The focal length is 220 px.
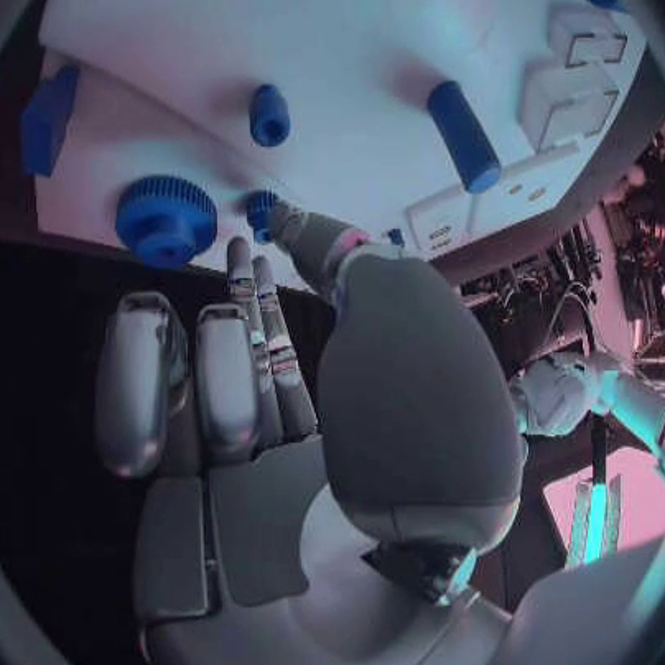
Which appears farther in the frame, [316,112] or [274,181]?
[274,181]

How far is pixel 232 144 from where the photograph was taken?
6.9 centimetres

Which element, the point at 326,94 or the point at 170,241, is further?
the point at 170,241

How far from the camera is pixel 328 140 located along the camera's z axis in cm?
8.5

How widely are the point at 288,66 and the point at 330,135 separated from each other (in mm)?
35

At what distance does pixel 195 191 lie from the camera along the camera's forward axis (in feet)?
0.299

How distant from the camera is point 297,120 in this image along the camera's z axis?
0.070 m

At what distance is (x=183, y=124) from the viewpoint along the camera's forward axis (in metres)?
0.060

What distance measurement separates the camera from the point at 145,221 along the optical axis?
8.3cm

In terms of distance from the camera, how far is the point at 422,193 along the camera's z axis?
0.150 m

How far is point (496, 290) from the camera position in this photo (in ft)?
4.436

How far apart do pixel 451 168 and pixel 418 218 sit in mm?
50

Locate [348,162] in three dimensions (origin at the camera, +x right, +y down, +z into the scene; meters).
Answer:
(0.009, -0.071, 0.102)

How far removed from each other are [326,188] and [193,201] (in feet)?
0.246

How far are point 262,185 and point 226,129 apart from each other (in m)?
0.047

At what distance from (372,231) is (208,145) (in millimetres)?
150

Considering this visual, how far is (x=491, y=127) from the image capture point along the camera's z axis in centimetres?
8.8

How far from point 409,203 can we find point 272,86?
136mm

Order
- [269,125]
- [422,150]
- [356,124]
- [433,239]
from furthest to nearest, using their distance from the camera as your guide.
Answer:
1. [433,239]
2. [422,150]
3. [356,124]
4. [269,125]

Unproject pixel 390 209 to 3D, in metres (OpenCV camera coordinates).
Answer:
(0.048, -0.078, 0.164)

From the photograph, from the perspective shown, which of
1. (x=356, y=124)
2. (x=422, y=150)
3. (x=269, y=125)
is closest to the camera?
(x=269, y=125)

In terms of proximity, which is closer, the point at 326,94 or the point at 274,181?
the point at 326,94

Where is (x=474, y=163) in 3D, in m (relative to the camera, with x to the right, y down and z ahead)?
(0.051, -0.046, 0.060)
